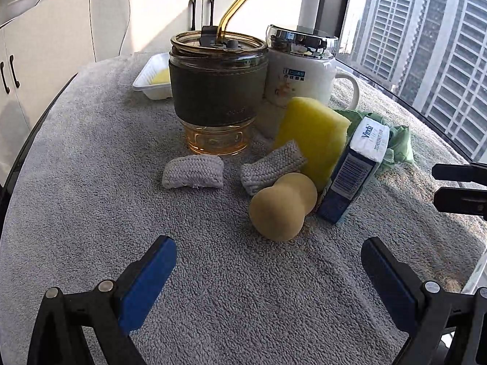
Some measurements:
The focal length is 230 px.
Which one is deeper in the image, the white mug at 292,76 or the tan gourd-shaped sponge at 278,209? the white mug
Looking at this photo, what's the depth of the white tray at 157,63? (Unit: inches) 14.2 inches
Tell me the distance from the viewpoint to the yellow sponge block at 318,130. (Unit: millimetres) 169 millimetres
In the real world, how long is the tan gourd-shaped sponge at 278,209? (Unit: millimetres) 52 millimetres
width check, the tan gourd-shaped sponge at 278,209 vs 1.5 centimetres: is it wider yes
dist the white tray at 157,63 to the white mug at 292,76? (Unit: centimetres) 31.5 centimetres
